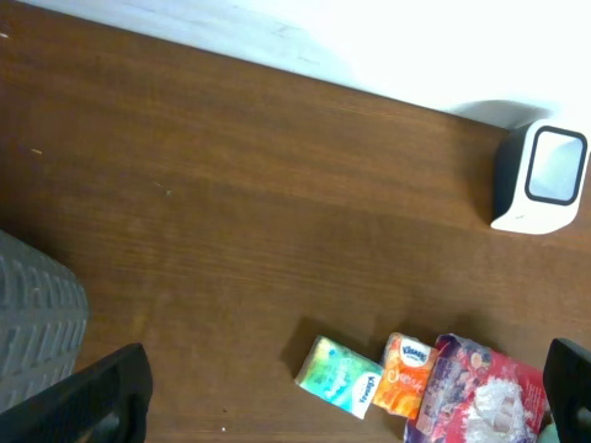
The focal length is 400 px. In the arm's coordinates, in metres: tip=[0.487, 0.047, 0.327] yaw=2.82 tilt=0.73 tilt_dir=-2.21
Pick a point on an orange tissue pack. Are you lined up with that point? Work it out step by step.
Orange tissue pack: pixel (408, 358)
Going straight down, the gripper lands at: (262, 326)
Offset right in the picture ~ 0.152 m
Offset up in the picture ~ -0.032 m
Picture right, in the arm's axes = (cos(yaw), sin(yaw)) = (cos(2.82), sin(2.82)) = (-0.949, 0.316)
Picture up, in the arm's axes = (-sin(yaw), cos(yaw)) = (-0.316, -0.949)
Move = offset right * picture right + offset up * picture up = 0.152 * (-0.949, 0.316) + (-0.032) * (-0.316, -0.949) = (-0.134, 0.078) m
New position = tip + move = (0.487, 0.047) + (-0.134, 0.078) = (0.353, 0.125) m
Length of the move = sqrt((-0.134)**2 + 0.078**2) = 0.155 m
Lined up (within 0.02 m)? 0.155 >= 0.02, so no
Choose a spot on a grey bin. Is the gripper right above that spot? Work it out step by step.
Grey bin: pixel (22, 311)
Going straight down, the gripper lands at: (262, 326)
Offset right in the picture ~ -0.143 m
Offset up in the picture ~ 0.011 m
Picture right, in the arm's axes = (cos(yaw), sin(yaw)) = (cos(2.82), sin(2.82)) = (-0.949, 0.316)
Picture up, in the arm's axes = (-sin(yaw), cos(yaw)) = (-0.316, -0.949)
Move = offset right * picture right + offset up * picture up = -0.143 * (-0.949, 0.316) + 0.011 * (-0.316, -0.949) = (0.132, -0.056) m
New position = tip + move = (0.487, 0.047) + (0.132, -0.056) = (0.619, -0.009) m
Length of the move = sqrt(0.132**2 + (-0.056)**2) = 0.143 m
Lined up (within 0.02 m)? 0.143 >= 0.02, so no
